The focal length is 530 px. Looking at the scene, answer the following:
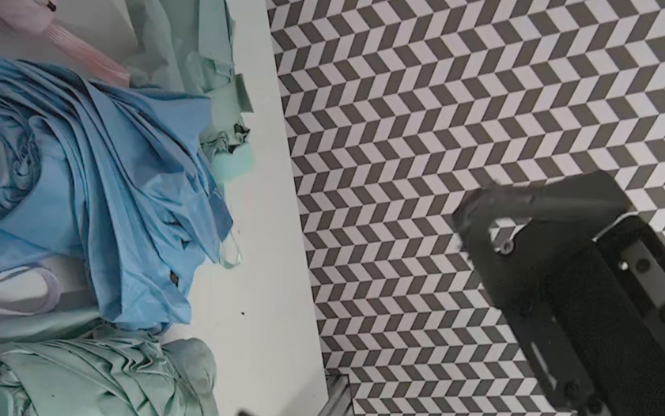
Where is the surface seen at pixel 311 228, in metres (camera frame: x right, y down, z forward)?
(-0.028, 0.036, 0.788)

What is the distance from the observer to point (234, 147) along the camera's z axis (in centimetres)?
49.5

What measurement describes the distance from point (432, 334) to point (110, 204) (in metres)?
0.568

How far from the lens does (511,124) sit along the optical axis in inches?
27.52

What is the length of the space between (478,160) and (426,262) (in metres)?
0.144

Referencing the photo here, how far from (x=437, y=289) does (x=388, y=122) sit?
0.731 ft

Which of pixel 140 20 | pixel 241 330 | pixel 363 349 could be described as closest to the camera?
pixel 140 20

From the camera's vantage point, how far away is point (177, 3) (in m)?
0.433

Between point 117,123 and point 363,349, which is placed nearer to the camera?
point 117,123

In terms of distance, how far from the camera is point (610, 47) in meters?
0.660

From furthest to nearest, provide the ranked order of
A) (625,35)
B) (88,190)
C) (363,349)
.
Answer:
(363,349)
(625,35)
(88,190)

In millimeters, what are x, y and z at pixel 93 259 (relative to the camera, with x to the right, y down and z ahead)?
(-136, 29, 298)

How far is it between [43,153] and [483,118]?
1.836 ft

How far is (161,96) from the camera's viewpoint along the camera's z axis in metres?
0.347

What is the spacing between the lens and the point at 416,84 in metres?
0.726

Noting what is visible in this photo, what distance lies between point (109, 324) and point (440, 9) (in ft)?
1.798

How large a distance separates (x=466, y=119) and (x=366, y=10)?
18.1 cm

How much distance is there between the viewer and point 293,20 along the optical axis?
75.8 cm

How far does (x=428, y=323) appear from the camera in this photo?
2.479 feet

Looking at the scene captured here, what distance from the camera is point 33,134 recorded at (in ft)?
0.859

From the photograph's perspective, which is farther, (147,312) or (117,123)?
(147,312)

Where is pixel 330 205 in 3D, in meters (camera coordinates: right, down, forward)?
(-0.001, 0.004, 0.776)

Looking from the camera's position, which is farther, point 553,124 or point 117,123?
point 553,124
